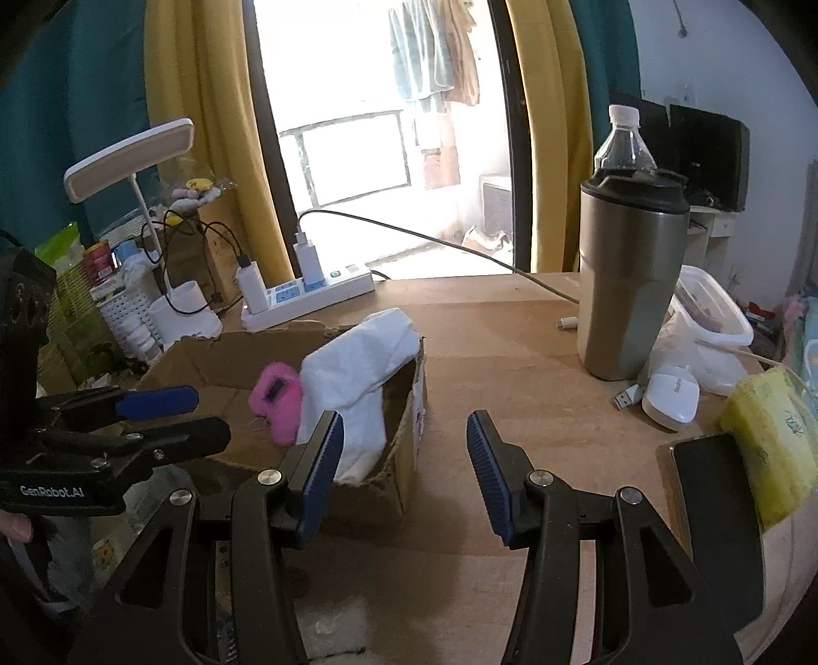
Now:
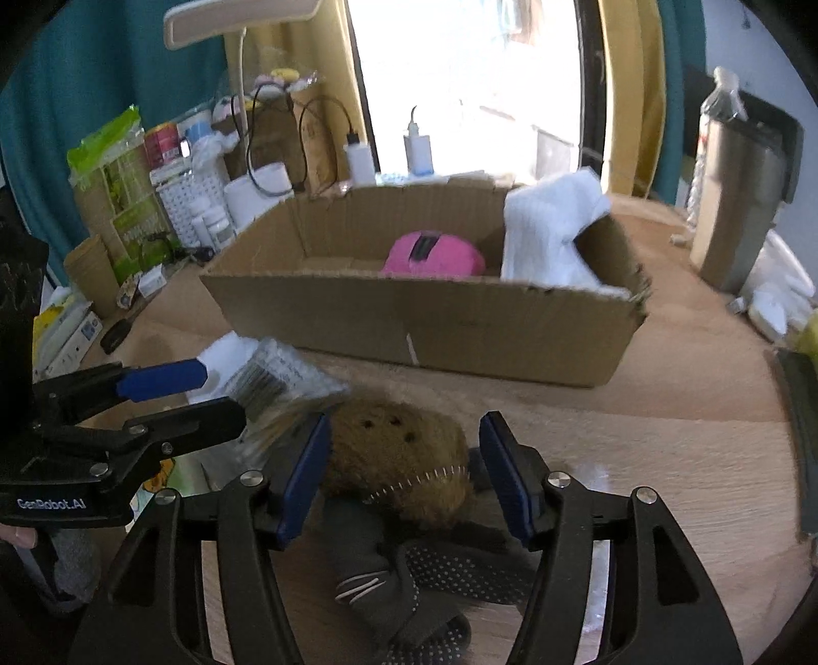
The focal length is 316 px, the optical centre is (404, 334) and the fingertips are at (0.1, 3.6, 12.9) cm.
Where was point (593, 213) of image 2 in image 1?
[388, 364]
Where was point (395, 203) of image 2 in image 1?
[254, 345]
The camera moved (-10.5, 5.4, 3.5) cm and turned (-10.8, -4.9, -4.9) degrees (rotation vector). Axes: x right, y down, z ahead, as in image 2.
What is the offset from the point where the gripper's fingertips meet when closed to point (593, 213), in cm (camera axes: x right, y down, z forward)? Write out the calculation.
In image 1: (388, 364)
Lens distortion: too large to triangulate
Depth ≈ 15.7 cm
Right of the camera ≈ 11.6 cm
Down from the camera ≈ -7.4 cm
Offset = (right, down, depth) - fingertips = (11.6, -7.4, 15.7) - (0.1, 3.6, 12.9) = (11.5, -11.0, 2.8) cm
Between the fingers? no
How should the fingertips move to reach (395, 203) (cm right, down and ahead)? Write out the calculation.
In image 1: (254, 345)
Lens distortion: too large to triangulate
Depth ≈ 23.4 cm
Right of the camera ≈ -0.7 cm
Down from the camera ≈ -10.3 cm
Offset = (right, down, depth) - fingertips = (-0.7, -10.3, 23.4) - (0.1, 3.6, 12.9) = (-0.8, -13.9, 10.5) cm
Between the fingers? no
